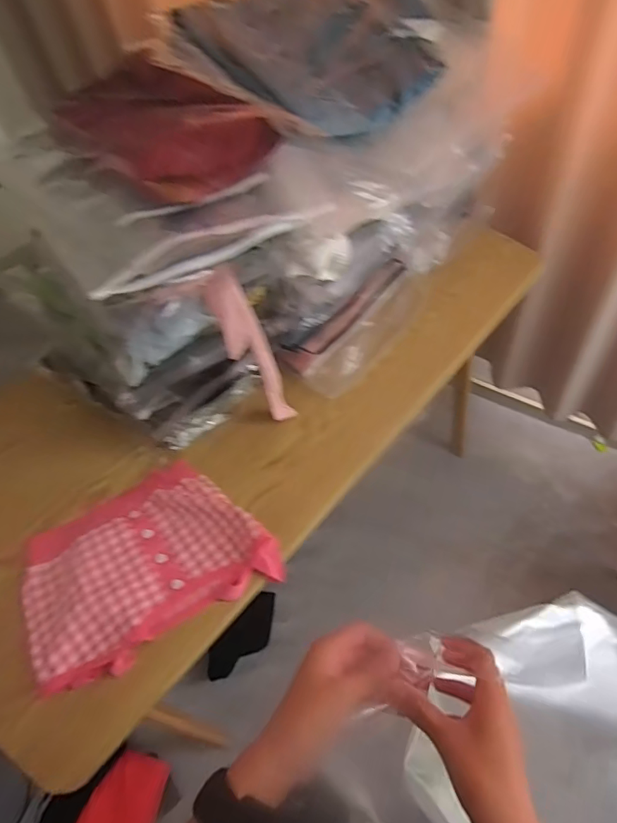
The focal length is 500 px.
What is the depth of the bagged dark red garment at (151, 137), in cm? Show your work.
Opposite edges: (77, 89), (251, 176)
Actual size ≈ 24.8 cm
Size in the image = sqrt((251 - 77)^2 + (176 - 89)^2) = 195 px
Distance = focal length * actual size / size in the image = 500 * 24.8 / 195 = 63.6 cm
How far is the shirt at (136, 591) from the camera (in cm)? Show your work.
Opposite edges: (33, 674), (276, 539)
Actual size ≈ 37.9 cm
Size in the image = sqrt((276 - 33)^2 + (674 - 539)^2) = 278 px
Distance = focal length * actual size / size in the image = 500 * 37.9 / 278 = 68.2 cm
